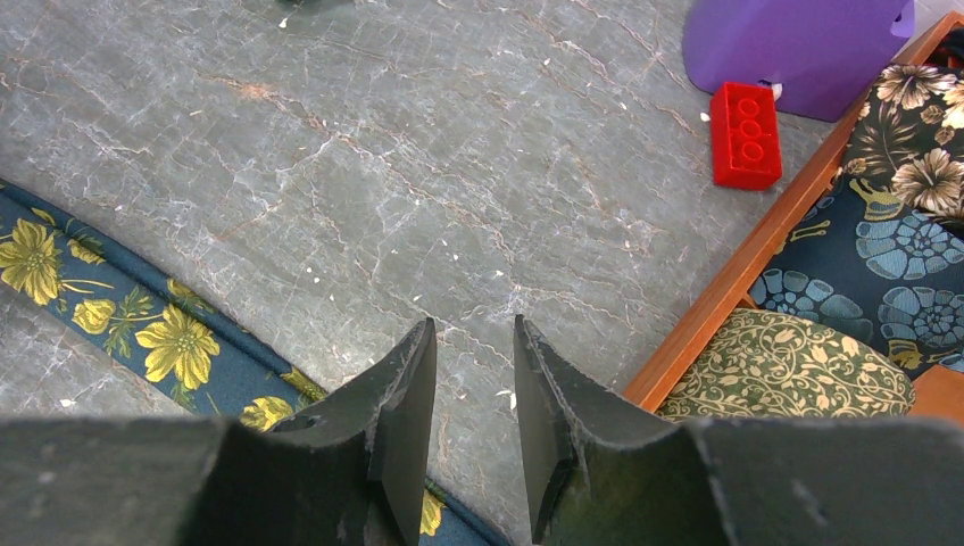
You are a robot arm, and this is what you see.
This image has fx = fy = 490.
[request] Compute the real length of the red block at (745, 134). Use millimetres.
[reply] Roughly 68mm
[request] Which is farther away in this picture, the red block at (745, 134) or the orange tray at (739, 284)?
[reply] The red block
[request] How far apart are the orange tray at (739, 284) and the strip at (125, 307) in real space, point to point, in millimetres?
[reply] Roughly 298mm
